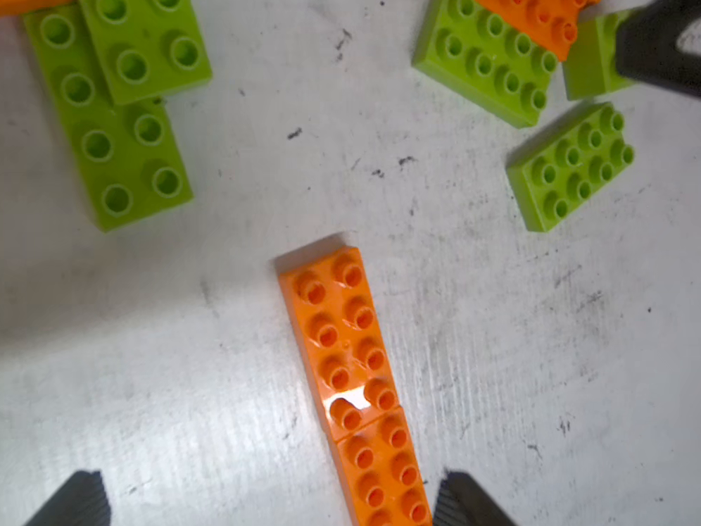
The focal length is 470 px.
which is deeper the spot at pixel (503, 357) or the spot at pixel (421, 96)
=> The spot at pixel (503, 357) is deeper.
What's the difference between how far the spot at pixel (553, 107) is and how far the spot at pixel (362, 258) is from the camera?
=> 4.4 centimeters behind.
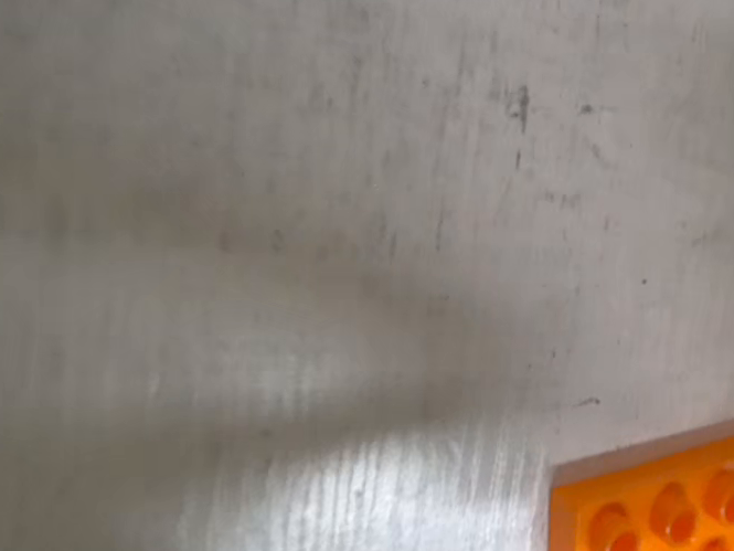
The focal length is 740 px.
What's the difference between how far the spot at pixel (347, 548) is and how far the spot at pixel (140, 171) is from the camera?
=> 2.0 centimeters behind.
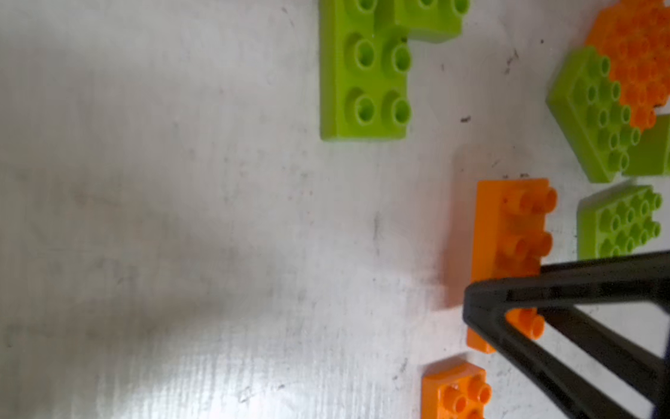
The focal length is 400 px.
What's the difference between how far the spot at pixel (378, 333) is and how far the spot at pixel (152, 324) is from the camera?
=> 5.7 centimeters behind.
